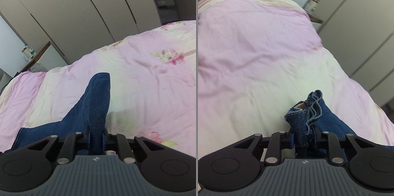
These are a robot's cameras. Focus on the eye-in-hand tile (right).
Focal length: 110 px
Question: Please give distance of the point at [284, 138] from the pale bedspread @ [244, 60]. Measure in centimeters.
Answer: 25.7 cm

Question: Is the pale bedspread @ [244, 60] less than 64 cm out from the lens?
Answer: yes

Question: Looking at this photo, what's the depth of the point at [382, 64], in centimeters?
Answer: 126.3 cm

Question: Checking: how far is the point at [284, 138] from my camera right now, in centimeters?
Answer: 9.7 cm

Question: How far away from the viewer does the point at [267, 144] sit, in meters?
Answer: 0.089 m

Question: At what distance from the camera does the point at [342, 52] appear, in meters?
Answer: 1.490 m

